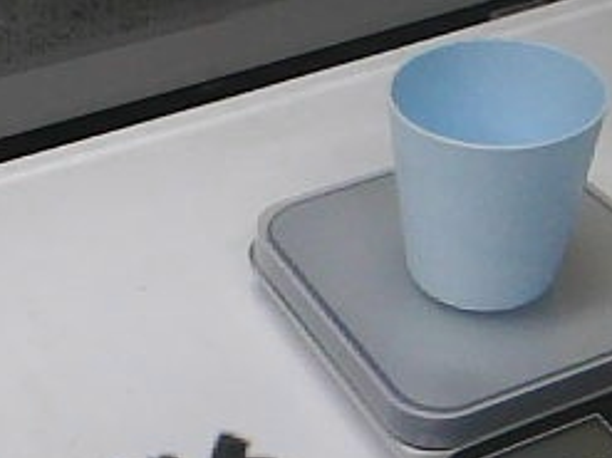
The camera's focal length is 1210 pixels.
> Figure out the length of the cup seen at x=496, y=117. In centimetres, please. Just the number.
10.1
